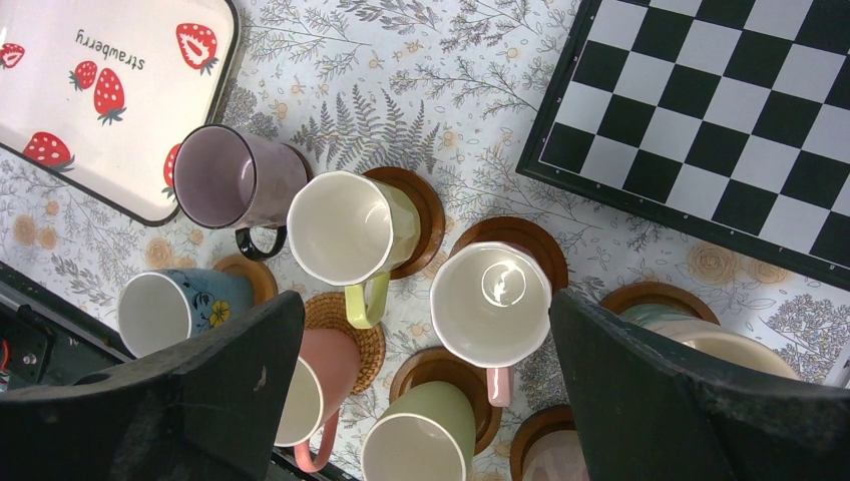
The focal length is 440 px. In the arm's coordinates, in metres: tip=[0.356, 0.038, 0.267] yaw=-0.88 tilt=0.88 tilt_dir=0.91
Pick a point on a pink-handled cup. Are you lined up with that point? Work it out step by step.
Pink-handled cup: at (491, 290)
Going straight down, the gripper lands at: (494, 262)
Offset right in the image: about -0.005 m
Offset up in the image: about -0.025 m
Image right, in the arm's axes = (cos(yaw), sin(yaw)) = (cos(-0.88), sin(-0.88)) = (0.637, -0.771)
Image up, in the arm's axes = (-sin(yaw), cos(yaw)) = (0.771, 0.637)
Move = offset right * image right + offset up * image up = -0.005 * (0.637, -0.771) + (-0.025) * (0.771, 0.637) = (-0.022, -0.012) m
Goal = tip + move = (0.356, 0.038) + (-0.022, -0.012) = (0.334, 0.026) m
Distance to move = sqrt((-0.022)^2 + (-0.012)^2) = 0.025 m
Lined up (within 0.02 m)? 0.025 >= 0.02, so no
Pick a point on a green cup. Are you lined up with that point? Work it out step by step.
Green cup: at (420, 438)
Going straight down, the gripper lands at: (494, 262)
Offset right in the image: about -0.060 m
Offset up in the image: about -0.146 m
Image right, in the arm's axes = (cos(yaw), sin(yaw)) = (cos(-0.88), sin(-0.88)) = (0.637, -0.771)
Image up, in the arm's axes = (-sin(yaw), cos(yaw)) = (0.771, 0.637)
Move = offset right * image right + offset up * image up = -0.060 * (0.637, -0.771) + (-0.146) * (0.771, 0.637) = (-0.151, -0.047) m
Goal = tip + move = (0.356, 0.038) + (-0.151, -0.047) = (0.205, -0.009) m
Distance to move = sqrt((-0.151)^2 + (-0.047)^2) = 0.158 m
Lined up (within 0.02 m)? 0.158 >= 0.02, so no
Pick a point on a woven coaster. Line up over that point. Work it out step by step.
Woven coaster: at (326, 306)
Going straight down, the gripper lands at: (494, 262)
Offset right in the image: about -0.178 m
Offset up in the image: about -0.051 m
Image right, in the arm's axes = (cos(yaw), sin(yaw)) = (cos(-0.88), sin(-0.88)) = (0.637, -0.771)
Image up, in the arm's axes = (-sin(yaw), cos(yaw)) = (0.771, 0.637)
Move = offset right * image right + offset up * image up = -0.178 * (0.637, -0.771) + (-0.051) * (0.771, 0.637) = (-0.153, 0.105) m
Goal = tip + move = (0.356, 0.038) + (-0.153, 0.105) = (0.203, 0.143) m
Distance to move = sqrt((-0.153)^2 + 0.105^2) = 0.186 m
Already lined up (within 0.02 m)? 0.186 >= 0.02, so no
